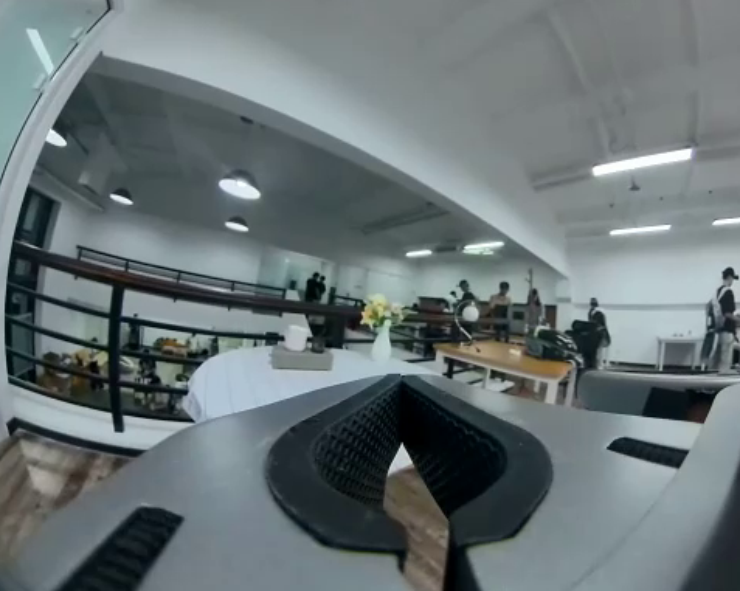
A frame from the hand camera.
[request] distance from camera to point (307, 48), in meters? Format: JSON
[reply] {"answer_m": 1.218}
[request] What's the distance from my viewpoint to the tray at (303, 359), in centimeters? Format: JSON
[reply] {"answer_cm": 92.6}
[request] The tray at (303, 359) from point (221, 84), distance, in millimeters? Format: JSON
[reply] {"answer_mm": 1622}
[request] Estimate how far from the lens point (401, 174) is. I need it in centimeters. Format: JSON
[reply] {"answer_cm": 177.8}
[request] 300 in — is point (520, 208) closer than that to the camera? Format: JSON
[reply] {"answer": true}
